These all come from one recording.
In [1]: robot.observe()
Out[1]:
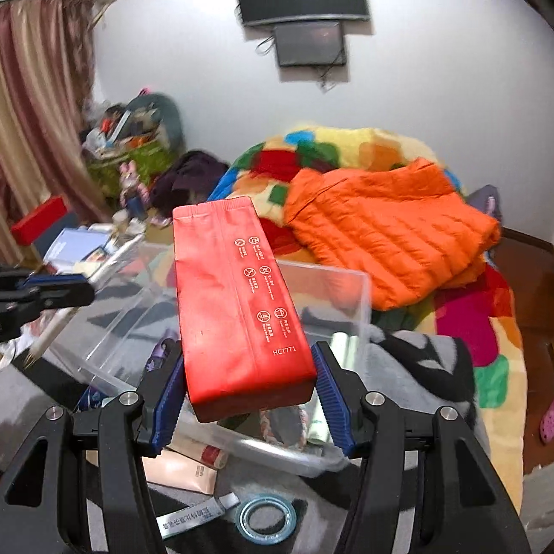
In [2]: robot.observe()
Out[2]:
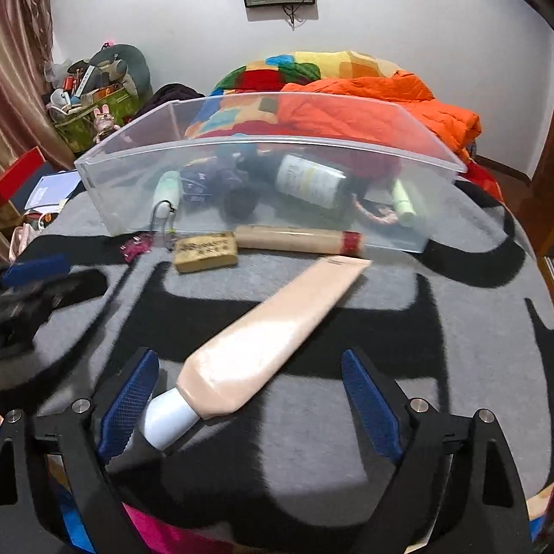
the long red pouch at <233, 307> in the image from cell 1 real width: 5.3 cm
